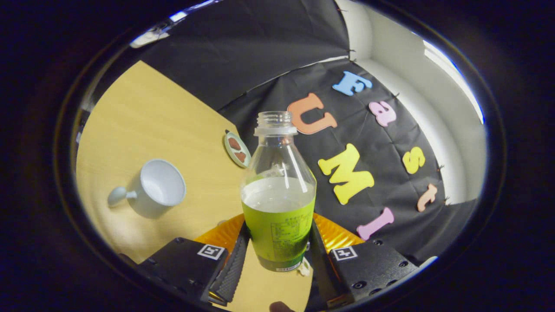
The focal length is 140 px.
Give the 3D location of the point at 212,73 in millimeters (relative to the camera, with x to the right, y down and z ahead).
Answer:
(-428, -607, 627)

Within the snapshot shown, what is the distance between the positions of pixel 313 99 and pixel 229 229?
3.099 feet

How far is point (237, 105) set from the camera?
0.901m

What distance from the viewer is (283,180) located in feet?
0.317

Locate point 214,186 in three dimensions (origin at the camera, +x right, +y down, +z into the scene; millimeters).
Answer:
(-212, 101, 399)

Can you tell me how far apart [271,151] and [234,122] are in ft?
2.870

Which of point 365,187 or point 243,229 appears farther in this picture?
point 365,187

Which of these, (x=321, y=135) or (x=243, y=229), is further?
(x=321, y=135)

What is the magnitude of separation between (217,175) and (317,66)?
1.170 metres

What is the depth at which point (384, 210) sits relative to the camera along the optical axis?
64.0 centimetres

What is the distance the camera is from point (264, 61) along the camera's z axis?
70.8cm

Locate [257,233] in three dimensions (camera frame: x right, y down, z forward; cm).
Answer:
(-2.0, 7.3, 10.1)

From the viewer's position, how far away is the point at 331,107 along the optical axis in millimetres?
829

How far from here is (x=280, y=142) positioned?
0.103 m

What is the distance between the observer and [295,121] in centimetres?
82.6

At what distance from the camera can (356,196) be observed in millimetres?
701

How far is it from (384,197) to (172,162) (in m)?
1.039

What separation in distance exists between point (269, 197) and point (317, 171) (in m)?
0.702

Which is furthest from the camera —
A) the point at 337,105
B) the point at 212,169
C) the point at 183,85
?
the point at 337,105

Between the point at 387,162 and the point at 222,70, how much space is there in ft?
4.115

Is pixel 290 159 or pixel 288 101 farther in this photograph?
pixel 288 101

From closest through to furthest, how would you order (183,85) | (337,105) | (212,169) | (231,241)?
(231,241) < (212,169) < (183,85) < (337,105)

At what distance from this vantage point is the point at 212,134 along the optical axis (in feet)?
1.872
